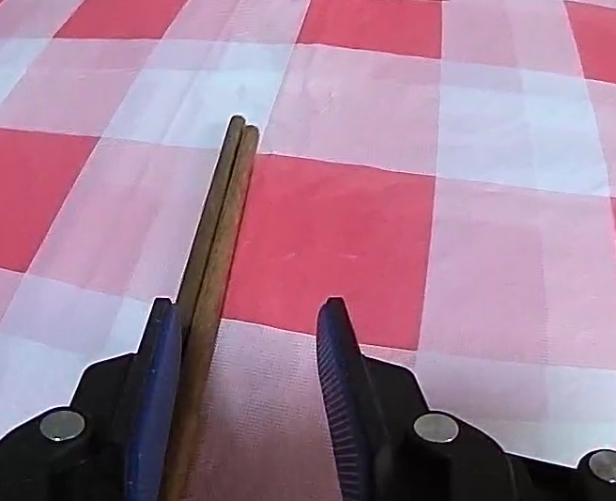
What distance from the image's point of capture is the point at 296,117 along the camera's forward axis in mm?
188

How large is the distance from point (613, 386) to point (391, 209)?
0.080m

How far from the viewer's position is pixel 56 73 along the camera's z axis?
211 mm

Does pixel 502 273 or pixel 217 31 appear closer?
pixel 502 273

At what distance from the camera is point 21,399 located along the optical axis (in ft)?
0.442

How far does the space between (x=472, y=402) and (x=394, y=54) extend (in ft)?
0.428

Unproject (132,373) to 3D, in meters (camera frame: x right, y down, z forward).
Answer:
(-0.029, 0.022, 0.095)

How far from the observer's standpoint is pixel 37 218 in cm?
16.9

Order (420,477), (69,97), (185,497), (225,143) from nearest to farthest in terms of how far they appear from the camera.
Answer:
(420,477) → (185,497) → (225,143) → (69,97)

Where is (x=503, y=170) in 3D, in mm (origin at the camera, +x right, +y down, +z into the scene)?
(60, -23, 170)

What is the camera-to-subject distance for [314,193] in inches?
6.66

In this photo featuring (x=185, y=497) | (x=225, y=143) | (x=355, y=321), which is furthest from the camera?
(x=225, y=143)

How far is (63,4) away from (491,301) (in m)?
0.233

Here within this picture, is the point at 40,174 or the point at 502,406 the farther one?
the point at 40,174

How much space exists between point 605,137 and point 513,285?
0.071 meters

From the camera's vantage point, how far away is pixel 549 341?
138mm

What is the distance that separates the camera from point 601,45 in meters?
0.204

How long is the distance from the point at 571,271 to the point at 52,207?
15.7 cm

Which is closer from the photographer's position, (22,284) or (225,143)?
(22,284)

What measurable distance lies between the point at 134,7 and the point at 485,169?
0.170 m

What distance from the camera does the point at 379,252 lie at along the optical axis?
156 millimetres

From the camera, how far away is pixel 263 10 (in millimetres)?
226

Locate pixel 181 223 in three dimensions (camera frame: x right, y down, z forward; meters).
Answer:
(-0.037, -0.008, 0.166)
